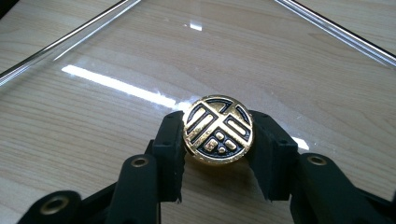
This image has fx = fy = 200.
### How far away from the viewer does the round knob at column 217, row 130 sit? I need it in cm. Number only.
8.6

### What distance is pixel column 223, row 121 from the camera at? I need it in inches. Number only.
3.5

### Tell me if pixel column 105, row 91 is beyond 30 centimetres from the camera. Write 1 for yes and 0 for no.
0

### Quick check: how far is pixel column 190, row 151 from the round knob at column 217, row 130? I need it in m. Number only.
0.015

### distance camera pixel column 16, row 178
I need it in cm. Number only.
11.2

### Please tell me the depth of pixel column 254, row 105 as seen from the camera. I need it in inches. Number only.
5.0

